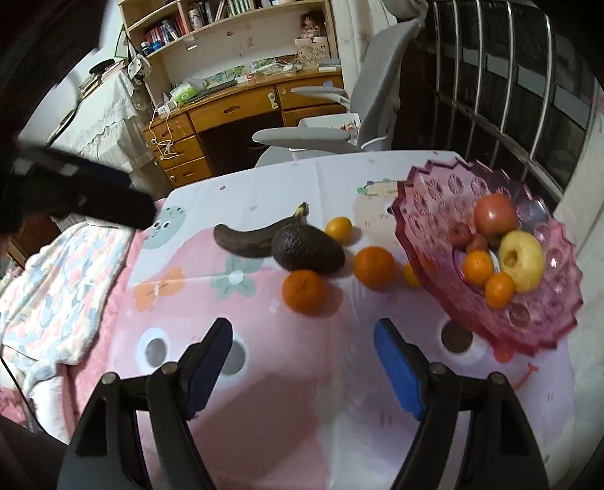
How much is the width of the large orange at pixel [374, 262]?
Answer: ~44 mm.
For a two-finger grasp, how wide is the small orange at pixel [302, 290]?
Answer: ~45 mm.
Guess how far the large orange at pixel [374, 262] is from the lens.
Answer: ~227 mm.
distance camera the small orange at pixel [302, 290]
Answer: ~223 mm.
